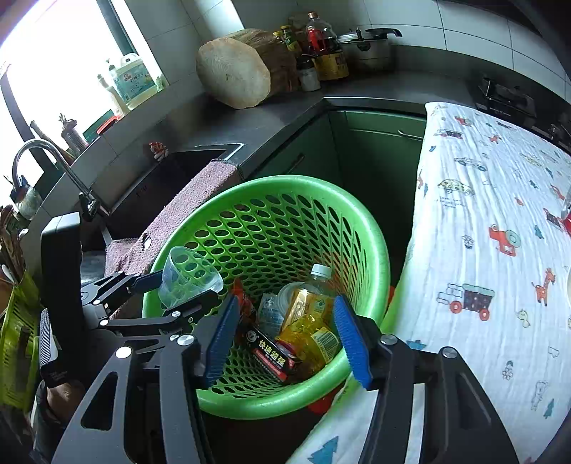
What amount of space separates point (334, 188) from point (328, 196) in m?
0.012

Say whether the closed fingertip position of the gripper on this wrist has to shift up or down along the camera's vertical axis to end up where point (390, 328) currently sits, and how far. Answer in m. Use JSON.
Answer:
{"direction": "down", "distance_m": 0.027}

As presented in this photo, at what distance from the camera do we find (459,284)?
13.6 centimetres

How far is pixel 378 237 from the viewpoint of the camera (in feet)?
0.571

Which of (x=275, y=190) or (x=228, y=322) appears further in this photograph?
(x=275, y=190)

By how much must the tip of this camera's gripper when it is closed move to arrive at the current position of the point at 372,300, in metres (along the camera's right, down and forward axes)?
(0.062, 0.005, 0.016)

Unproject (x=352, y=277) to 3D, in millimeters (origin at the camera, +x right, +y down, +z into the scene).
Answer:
(87, 44, 270)

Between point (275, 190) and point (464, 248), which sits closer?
point (464, 248)

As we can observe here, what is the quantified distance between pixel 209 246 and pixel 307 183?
16.8 centimetres

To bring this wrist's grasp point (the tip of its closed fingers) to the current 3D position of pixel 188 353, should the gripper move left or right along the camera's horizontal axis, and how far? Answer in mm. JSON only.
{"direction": "left", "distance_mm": 36}

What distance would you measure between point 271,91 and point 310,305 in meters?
0.603

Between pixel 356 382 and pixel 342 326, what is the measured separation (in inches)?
2.64

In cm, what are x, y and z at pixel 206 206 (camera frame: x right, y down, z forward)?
(-10.7, -5.1, 28.7)

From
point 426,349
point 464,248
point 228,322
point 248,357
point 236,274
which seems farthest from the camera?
point 236,274

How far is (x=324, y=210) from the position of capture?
0.252m

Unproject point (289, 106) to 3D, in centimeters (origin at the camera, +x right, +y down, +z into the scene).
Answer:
(1.5, -38.5, 53.6)

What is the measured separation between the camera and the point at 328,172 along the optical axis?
2.156 feet

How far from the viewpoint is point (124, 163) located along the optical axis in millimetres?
578

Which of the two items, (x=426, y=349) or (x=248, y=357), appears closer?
(x=426, y=349)

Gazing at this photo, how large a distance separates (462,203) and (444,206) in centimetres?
2.5

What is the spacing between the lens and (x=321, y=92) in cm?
56.1

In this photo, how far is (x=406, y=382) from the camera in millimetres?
50

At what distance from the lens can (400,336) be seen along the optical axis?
13.4 cm

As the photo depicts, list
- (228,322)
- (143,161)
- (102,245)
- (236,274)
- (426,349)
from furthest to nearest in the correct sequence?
1. (143,161)
2. (102,245)
3. (236,274)
4. (426,349)
5. (228,322)

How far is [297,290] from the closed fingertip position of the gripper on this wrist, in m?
0.195

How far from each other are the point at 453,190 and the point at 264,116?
0.523 metres

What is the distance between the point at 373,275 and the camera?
0.158 meters
